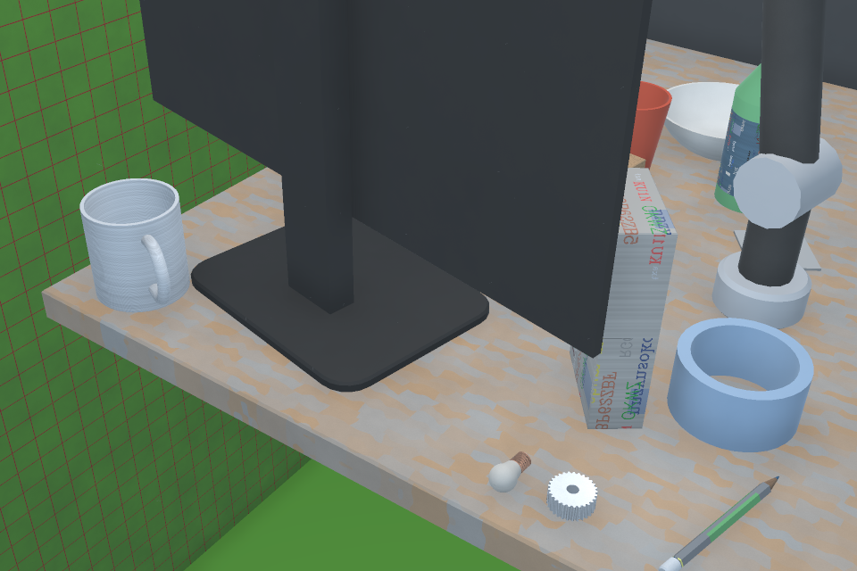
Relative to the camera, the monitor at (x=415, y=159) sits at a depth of 72.0 centimetres.
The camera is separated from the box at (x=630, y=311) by 68.3 centimetres.
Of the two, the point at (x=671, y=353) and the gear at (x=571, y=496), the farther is the point at (x=671, y=353).
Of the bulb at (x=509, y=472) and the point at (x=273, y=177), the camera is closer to the bulb at (x=509, y=472).
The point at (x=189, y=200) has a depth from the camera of 146.1 centimetres.
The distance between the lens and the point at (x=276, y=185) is 103.1 centimetres.
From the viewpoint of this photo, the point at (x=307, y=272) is 83.5 centimetres away.
